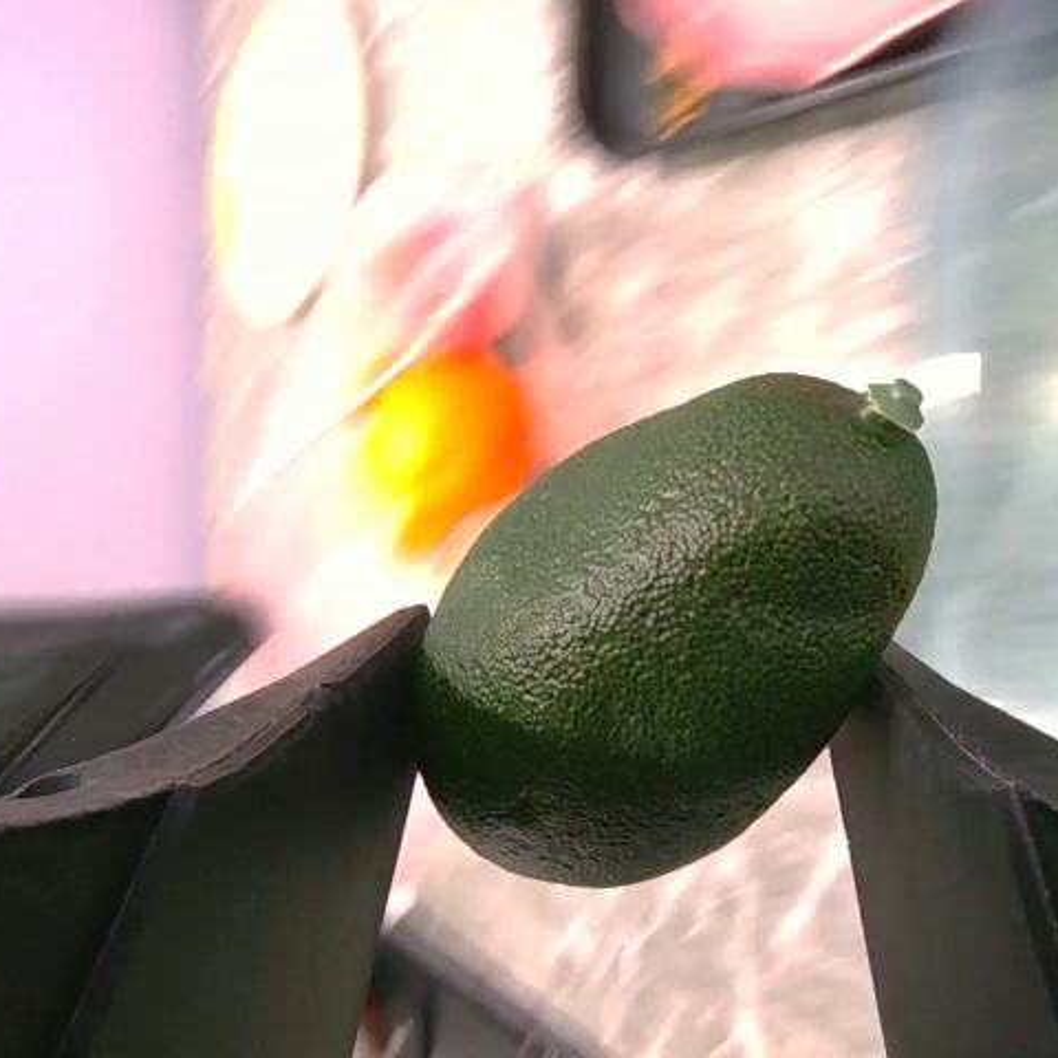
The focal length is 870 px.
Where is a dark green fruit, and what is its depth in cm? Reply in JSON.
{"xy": [671, 618], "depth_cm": 10.3}
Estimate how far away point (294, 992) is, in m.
0.094
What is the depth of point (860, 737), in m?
0.120
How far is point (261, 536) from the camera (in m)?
0.667
